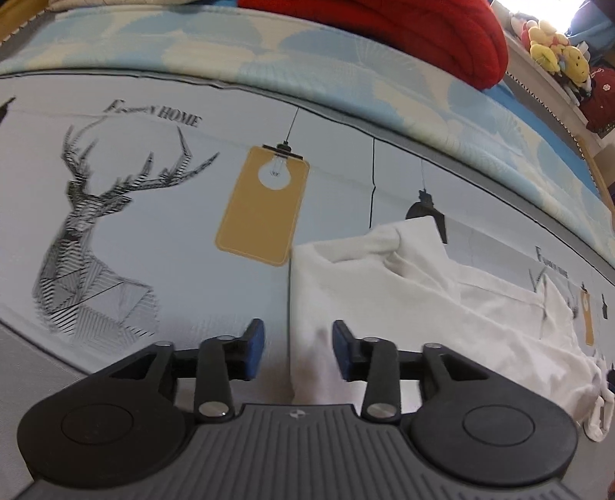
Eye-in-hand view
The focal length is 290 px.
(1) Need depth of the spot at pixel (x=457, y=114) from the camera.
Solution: About 15.4 in.
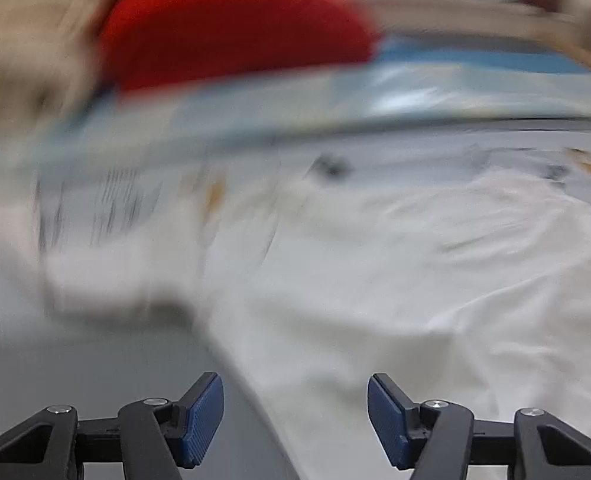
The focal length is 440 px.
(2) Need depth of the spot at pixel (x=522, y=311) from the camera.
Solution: About 12.6 in.
